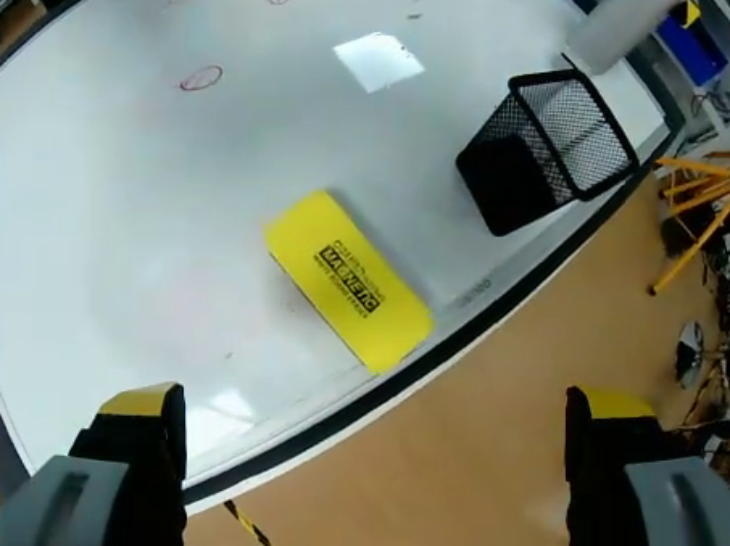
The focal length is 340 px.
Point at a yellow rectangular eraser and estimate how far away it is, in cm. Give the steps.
Pixel: (315, 240)
Endpoints: (288, 211), (408, 351)
Size in the image = sqrt((408 - 288)^2 + (351 - 211)^2) = 184 px
Actual size: about 11.0 cm
Depth = focal length * actual size / size in the image = 340 * 11.0 / 184 = 20.3 cm
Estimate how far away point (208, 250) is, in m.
0.211
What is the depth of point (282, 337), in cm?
20.7
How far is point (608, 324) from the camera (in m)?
1.126
